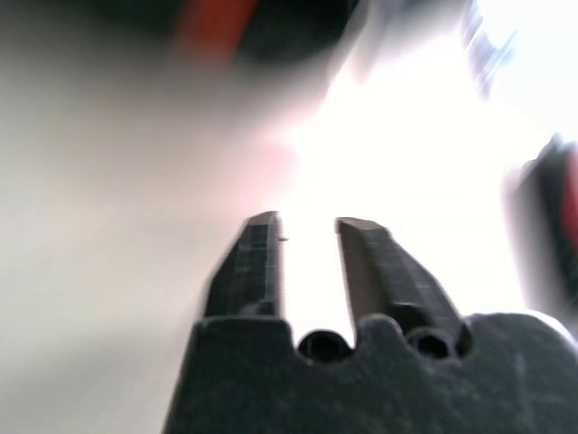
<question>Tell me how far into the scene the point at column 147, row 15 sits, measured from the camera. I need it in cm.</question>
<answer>13.2 centimetres.</answer>
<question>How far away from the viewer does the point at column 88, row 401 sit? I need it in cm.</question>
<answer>9.2 centimetres.</answer>
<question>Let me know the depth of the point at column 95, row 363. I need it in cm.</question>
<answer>9.5 centimetres.</answer>
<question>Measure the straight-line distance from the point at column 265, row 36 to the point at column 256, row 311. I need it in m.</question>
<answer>0.148 metres.</answer>
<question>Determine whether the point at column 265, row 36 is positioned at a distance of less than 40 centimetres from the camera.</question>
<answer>Yep.</answer>
